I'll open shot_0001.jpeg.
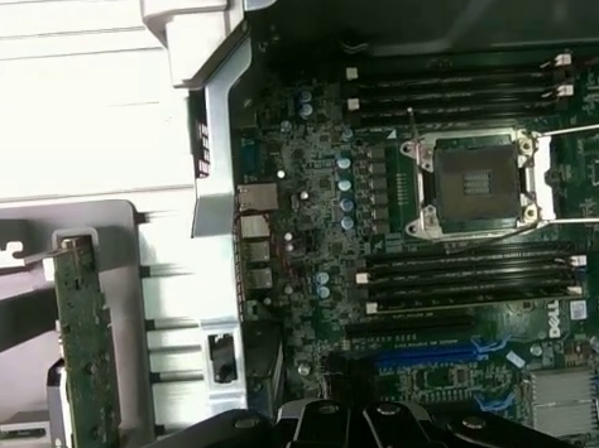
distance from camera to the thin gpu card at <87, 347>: 31.2 cm
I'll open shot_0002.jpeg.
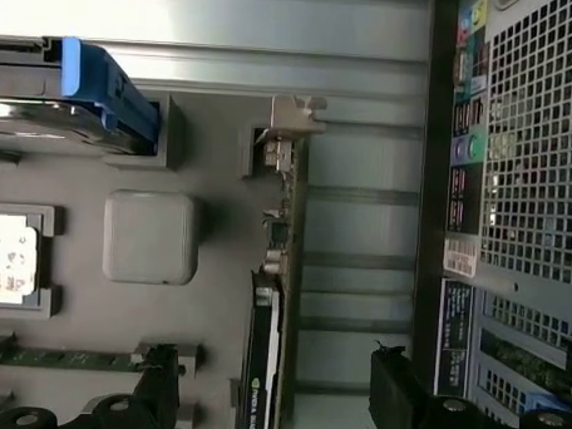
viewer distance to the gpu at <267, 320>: 21.9 cm
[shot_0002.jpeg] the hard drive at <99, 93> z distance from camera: 13.9 cm
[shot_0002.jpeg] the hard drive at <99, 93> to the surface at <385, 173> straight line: 20.1 cm
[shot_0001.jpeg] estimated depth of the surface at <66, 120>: 36.8 cm
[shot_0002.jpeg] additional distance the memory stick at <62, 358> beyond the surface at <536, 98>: 5.7 cm
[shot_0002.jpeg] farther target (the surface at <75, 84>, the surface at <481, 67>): the surface at <481, 67>
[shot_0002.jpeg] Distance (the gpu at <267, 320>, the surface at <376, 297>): 10.8 cm
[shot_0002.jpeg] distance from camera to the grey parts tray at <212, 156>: 29.0 cm
